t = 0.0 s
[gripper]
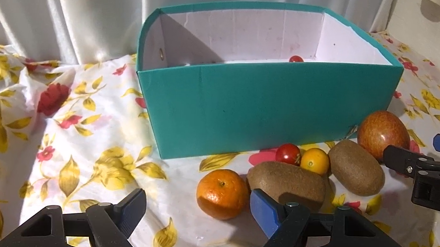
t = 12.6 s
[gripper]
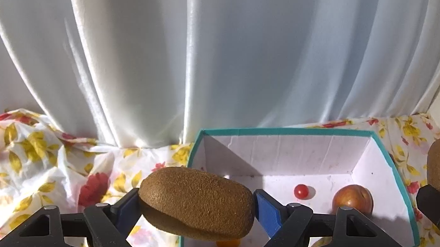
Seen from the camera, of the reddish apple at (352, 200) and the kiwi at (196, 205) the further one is the reddish apple.
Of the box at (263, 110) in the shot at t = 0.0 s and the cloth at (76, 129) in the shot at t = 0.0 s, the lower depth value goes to the box.
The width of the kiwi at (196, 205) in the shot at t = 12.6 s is 3.9 cm.
